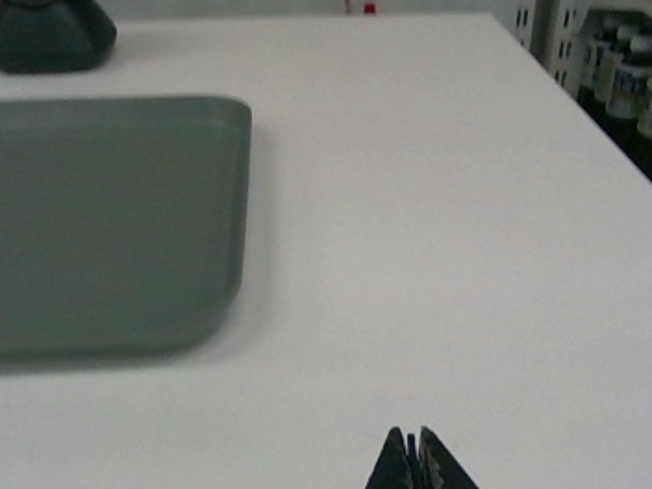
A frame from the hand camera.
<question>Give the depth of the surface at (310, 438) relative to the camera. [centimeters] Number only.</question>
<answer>25.5</answer>
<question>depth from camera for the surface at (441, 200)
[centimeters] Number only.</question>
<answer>41.1</answer>
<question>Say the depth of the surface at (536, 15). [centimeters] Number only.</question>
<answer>122.7</answer>
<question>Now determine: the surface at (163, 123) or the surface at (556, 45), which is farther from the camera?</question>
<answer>surface at (556, 45)</answer>
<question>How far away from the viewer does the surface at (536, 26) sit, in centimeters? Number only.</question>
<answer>123.6</answer>
